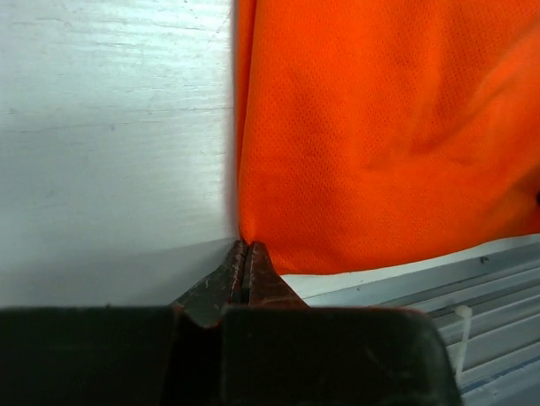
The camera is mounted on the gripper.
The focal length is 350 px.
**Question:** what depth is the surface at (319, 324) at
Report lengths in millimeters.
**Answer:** about 34 mm

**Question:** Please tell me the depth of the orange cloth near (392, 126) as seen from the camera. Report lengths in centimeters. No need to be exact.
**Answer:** about 15 cm

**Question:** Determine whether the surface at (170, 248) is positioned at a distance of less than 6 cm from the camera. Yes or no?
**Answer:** no

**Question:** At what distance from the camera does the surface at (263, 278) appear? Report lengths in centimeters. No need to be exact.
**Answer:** about 10 cm

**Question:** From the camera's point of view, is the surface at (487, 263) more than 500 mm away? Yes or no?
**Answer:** no

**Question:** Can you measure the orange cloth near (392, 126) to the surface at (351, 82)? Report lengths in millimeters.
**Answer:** about 28 mm

